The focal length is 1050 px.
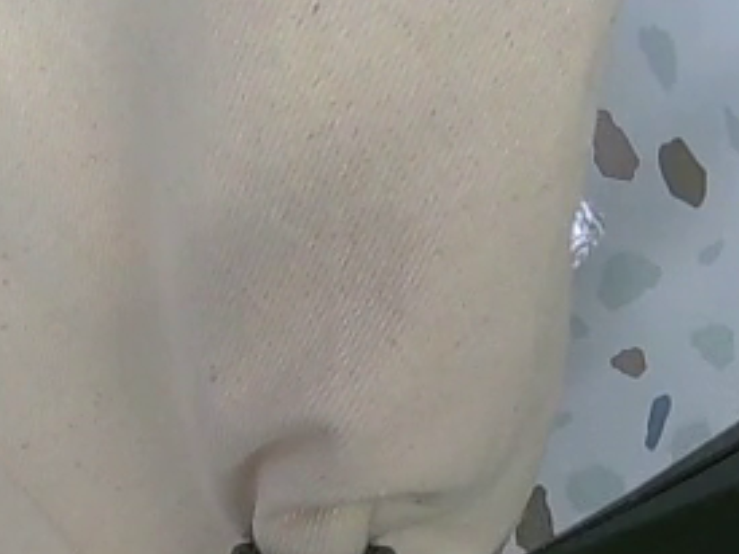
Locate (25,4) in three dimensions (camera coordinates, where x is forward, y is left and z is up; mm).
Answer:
(178, 57, 45)

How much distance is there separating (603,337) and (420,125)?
18.1cm

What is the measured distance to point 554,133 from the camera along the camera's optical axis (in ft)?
0.42

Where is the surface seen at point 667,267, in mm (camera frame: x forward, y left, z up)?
(294, -84, 2)

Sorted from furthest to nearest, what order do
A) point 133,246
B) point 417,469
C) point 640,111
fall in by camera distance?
point 640,111 > point 133,246 > point 417,469

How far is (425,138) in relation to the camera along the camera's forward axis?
123 millimetres

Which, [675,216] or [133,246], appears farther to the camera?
[675,216]

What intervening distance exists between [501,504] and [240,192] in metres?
0.06

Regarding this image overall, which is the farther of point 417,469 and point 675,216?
point 675,216

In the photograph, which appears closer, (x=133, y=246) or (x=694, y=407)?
(x=133, y=246)

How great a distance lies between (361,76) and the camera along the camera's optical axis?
122mm

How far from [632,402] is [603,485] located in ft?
0.08

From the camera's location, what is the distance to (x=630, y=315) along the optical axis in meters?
0.29

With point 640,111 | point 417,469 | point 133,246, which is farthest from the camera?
point 640,111

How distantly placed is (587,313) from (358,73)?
180 mm

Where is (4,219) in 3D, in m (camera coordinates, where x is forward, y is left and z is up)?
(0.184, 0.063, 0.010)

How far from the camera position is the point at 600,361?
0.29 m

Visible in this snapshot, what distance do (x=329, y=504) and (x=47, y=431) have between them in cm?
9.1

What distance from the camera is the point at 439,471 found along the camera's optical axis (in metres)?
0.12

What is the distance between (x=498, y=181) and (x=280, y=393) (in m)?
0.04

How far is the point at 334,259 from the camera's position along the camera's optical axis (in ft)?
0.40

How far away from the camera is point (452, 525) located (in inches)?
5.39

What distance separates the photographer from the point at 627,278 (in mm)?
291
